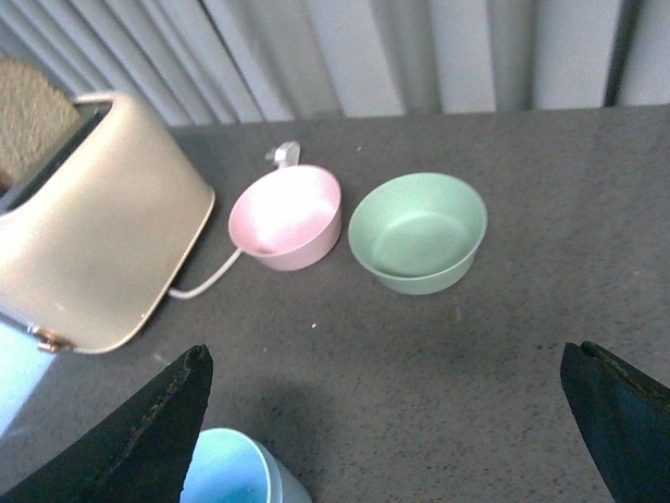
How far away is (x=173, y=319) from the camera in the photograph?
45.7 cm

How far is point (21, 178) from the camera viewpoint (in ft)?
1.32

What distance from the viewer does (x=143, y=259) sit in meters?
0.44

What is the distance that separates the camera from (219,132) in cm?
65.9

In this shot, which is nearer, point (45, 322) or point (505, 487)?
point (505, 487)

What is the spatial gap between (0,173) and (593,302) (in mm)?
530

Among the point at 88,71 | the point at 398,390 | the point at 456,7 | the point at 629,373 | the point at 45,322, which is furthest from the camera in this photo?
the point at 88,71

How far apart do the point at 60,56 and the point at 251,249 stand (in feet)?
1.65

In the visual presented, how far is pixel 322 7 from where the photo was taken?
472mm

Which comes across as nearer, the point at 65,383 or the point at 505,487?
the point at 505,487

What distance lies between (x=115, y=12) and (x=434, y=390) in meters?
0.59

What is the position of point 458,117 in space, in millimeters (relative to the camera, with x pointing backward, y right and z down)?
(-529, 151, -164)

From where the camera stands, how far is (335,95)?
59.3 centimetres

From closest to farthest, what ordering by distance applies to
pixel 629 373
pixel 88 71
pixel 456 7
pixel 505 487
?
pixel 629 373
pixel 505 487
pixel 456 7
pixel 88 71

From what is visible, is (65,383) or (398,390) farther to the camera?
(65,383)

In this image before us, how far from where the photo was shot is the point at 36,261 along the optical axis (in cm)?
35.3

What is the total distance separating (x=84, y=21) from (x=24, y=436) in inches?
20.97

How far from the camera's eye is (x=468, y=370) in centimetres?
33.9

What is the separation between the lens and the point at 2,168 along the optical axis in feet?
1.30

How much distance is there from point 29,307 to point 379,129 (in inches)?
16.69

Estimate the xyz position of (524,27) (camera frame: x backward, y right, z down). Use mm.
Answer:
(-457, 202, -238)

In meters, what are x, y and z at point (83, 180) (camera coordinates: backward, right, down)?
(-0.377, -0.220, -0.062)

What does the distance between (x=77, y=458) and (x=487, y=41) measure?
1.685 ft
